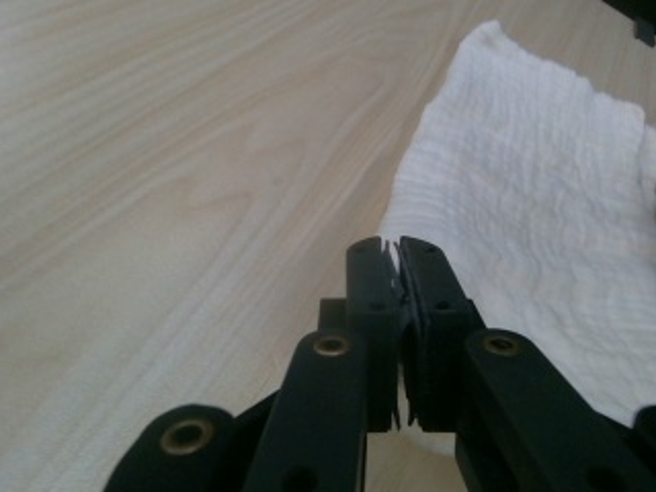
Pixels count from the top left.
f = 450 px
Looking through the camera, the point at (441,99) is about 244 millimetres away.
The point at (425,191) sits 197 millimetres from the camera.
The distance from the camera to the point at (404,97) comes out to 239 millimetres.
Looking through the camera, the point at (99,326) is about 135 millimetres away.
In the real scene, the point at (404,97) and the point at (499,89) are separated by 64 millimetres, point to point.
